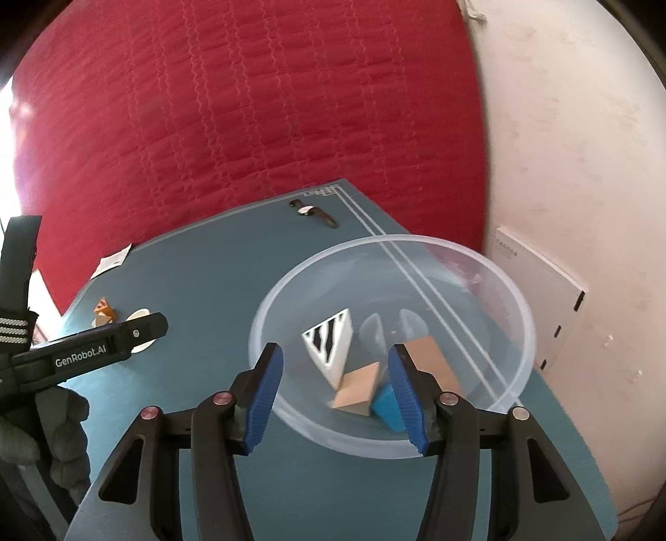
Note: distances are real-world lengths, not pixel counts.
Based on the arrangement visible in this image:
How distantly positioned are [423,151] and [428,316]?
59.1cm

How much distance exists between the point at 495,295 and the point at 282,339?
0.648 ft

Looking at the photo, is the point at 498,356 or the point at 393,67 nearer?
the point at 498,356

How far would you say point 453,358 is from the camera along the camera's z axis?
181mm

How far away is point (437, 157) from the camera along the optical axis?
640 mm

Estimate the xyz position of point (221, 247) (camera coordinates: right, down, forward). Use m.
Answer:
(-0.200, -0.062, 0.432)

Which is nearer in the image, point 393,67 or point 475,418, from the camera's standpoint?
point 475,418

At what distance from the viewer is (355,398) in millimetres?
154

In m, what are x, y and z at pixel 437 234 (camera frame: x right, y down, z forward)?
(0.338, -0.154, 0.773)

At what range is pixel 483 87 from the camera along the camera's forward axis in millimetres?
537

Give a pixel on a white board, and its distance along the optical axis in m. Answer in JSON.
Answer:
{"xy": [540, 287], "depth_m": 0.591}

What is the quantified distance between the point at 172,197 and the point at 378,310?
2.025ft

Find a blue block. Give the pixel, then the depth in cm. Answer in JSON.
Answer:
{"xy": [389, 405], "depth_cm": 14.3}

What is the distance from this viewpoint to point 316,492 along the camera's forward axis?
12.0 cm

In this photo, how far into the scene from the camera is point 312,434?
0.123 m

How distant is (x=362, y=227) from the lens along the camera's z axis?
1.289 feet

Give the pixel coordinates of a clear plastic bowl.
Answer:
(490, 271)

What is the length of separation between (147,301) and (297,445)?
338 mm

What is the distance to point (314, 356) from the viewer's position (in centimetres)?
17.8

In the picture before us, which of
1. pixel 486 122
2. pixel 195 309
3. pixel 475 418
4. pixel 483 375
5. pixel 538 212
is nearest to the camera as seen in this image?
pixel 475 418

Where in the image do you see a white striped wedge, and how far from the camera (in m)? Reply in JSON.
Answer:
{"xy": [330, 341], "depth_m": 0.182}
